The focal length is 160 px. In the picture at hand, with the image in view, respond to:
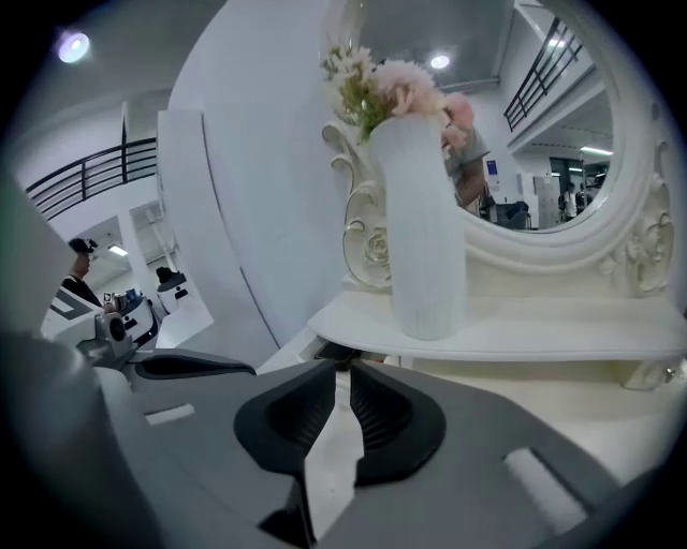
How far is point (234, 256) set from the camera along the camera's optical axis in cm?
74.0

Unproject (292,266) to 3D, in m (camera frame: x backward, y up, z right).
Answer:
(-0.514, 0.034, -0.167)

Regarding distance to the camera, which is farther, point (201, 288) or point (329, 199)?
point (201, 288)

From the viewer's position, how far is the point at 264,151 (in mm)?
359

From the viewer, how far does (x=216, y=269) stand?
66.5 centimetres

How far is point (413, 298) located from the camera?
0.564 ft

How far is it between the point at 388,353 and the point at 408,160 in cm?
21.3

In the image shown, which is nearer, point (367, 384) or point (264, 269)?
point (367, 384)

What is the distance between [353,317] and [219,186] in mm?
828

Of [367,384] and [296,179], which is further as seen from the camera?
[296,179]

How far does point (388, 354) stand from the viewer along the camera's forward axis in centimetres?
18.9

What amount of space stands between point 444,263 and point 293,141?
40.6cm

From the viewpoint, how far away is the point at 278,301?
0.679m

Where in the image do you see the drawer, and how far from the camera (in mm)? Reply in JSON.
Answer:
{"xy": [335, 351], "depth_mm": 254}

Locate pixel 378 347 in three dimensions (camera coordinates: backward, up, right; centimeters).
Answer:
(-19.4, -9.0, 4.4)

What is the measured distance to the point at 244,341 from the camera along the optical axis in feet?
2.538

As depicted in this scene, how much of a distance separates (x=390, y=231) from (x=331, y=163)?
17.5 centimetres

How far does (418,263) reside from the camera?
0.155m
